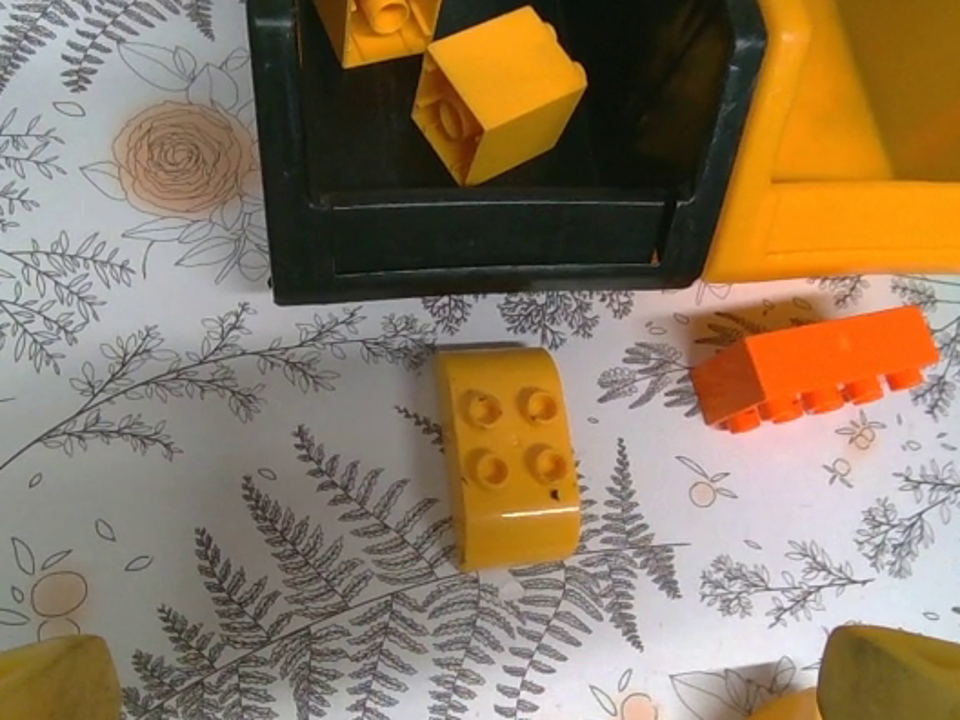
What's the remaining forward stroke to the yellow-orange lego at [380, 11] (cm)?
Something like 18.2 centimetres.
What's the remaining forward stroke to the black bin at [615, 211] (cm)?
Something like 12.2 centimetres.
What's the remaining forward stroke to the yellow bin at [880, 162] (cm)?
Something like 21.1 centimetres.
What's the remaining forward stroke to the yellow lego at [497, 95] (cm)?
Something like 15.0 centimetres.
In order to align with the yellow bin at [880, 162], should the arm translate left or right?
right
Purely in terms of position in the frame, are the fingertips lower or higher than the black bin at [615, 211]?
In the frame, the fingertips appear lower than the black bin at [615, 211].
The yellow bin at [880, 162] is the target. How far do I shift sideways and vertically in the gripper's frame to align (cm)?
Move the gripper 16.0 centimetres to the right and 3.8 centimetres up.
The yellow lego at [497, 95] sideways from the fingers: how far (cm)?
Close to 1.0 centimetres to the right.
